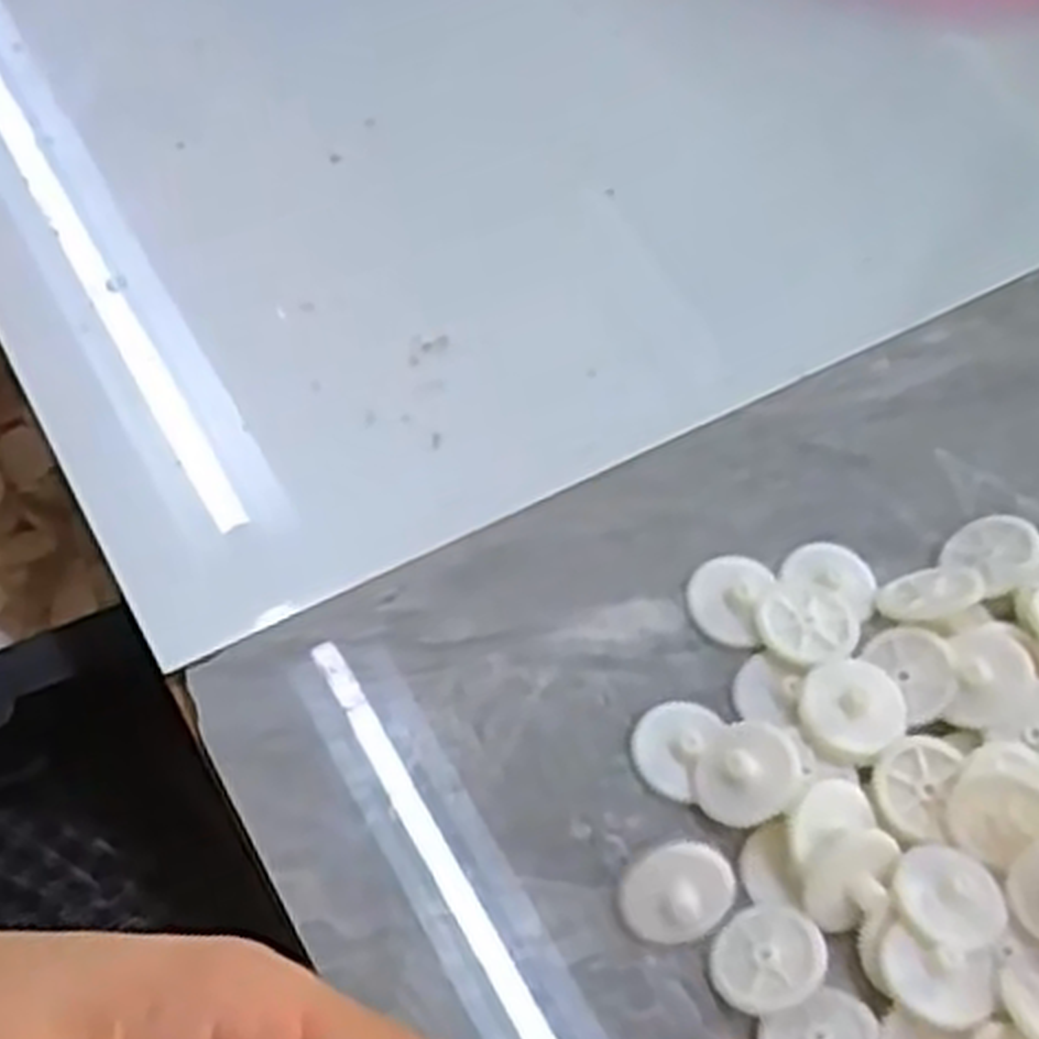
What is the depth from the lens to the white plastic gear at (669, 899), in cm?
26.1
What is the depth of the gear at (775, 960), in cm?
25.7
